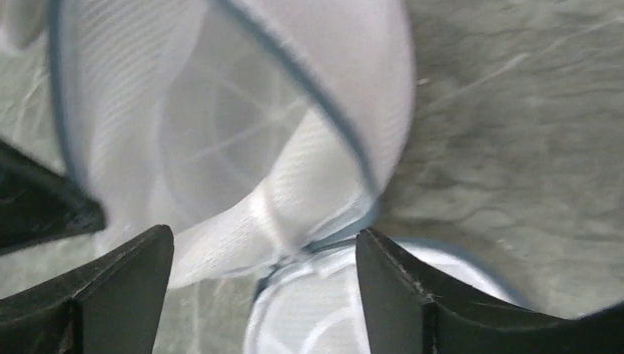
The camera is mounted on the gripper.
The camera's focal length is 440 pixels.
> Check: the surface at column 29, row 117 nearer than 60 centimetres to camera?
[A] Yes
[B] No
[A] Yes
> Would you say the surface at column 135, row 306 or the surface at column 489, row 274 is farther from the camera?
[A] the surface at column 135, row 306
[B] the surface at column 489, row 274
[B] the surface at column 489, row 274
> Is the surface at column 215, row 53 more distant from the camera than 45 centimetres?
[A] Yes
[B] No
[B] No
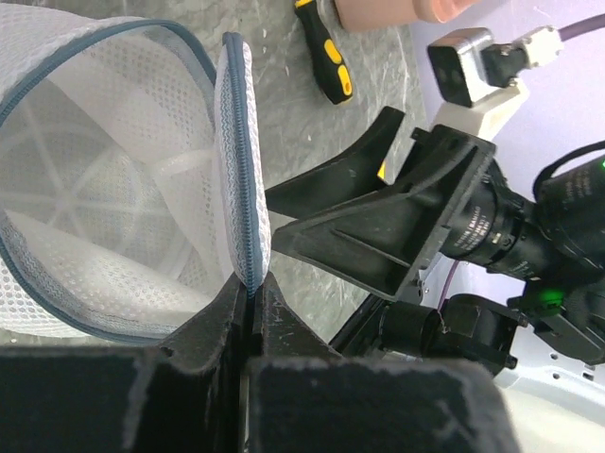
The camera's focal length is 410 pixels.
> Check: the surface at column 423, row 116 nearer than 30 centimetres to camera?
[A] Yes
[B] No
[B] No
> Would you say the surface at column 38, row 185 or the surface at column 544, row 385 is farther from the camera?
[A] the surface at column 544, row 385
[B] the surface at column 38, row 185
[A] the surface at column 544, row 385
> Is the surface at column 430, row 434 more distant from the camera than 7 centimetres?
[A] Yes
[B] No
[B] No
